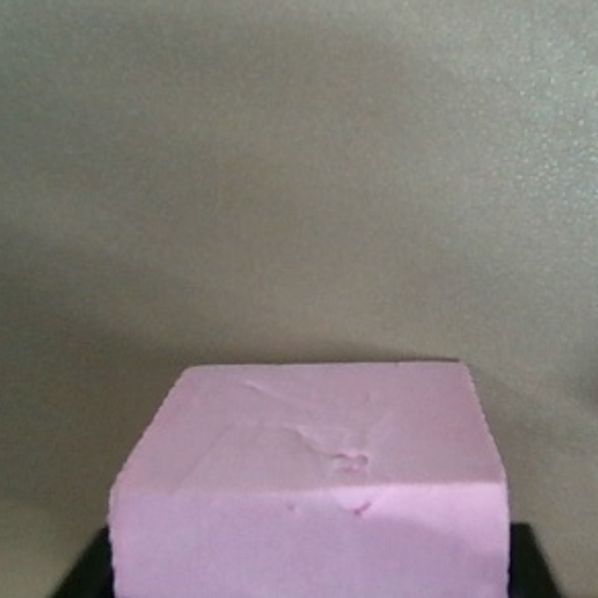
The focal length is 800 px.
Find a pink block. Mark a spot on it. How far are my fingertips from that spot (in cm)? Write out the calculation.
Where the fingertips would meet: at (317, 549), depth ≈ 16.4 cm
Pink block: at (312, 515), depth ≈ 12.1 cm
Ahead = object depth − fingertip depth = 12.1 − 16.4 = -4.3 cm
Right of the fingertips ≈ 0.2 cm
Down from the fingertips ≈ -2.1 cm
Distance = √(ahead² + right² + down²) = √((-4.3)² + 0.2² + (-2.1)²) = 4.8 cm
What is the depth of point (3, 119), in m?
0.17
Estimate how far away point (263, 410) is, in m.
0.15
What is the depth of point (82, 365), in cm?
17.8
